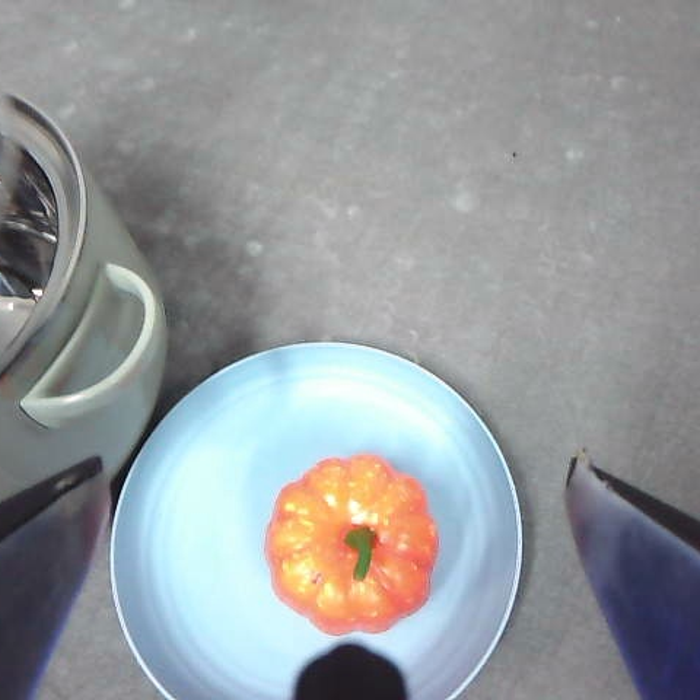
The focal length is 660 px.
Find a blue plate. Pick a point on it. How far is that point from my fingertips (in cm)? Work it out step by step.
Where the fingertips would meet: pixel (339, 474), depth ~ 13.4 cm
Blue plate: pixel (209, 630), depth ~ 31.9 cm
Forward = object depth - fingertip depth = 31.9 - 13.4 = 18.5 cm
Right of the fingertips ~ -6.3 cm
Down from the fingertips ~ 11.1 cm
Total distance = sqrt(forward**2 + right**2 + down**2) = sqrt(18.5**2 + (-6.3)**2 + 11.1**2) = 22.5 cm
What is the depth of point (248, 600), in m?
0.326
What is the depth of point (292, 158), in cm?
47.4
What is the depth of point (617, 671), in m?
0.304
